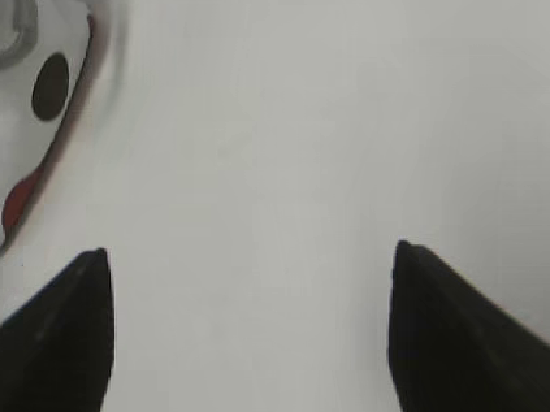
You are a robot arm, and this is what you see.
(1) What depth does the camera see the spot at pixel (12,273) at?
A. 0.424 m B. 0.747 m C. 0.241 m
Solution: A.
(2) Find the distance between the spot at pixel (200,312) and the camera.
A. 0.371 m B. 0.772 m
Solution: A.
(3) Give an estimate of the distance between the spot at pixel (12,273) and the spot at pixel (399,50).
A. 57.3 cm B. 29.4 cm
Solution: B.
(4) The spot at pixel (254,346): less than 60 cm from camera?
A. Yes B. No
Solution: A.
